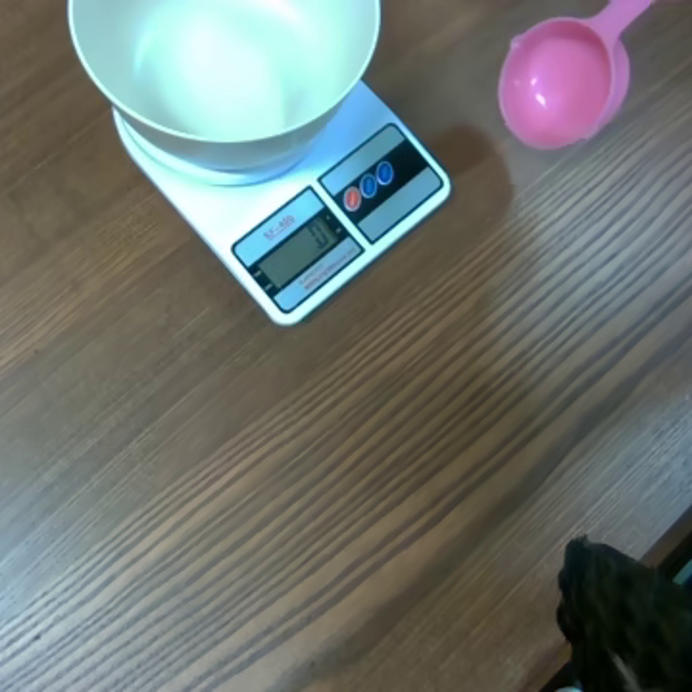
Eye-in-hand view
the scoop at (564, 83) side-to-side offset from the gripper axis = Right 16.4 cm
Wrist-cam up/down from the tool axis toward the scoop at (564, 83) = Up
the scoop at (564, 83) along-axis offset from the fingertips = 32.4 cm
required lateral move for the display at (312, 241) = Right
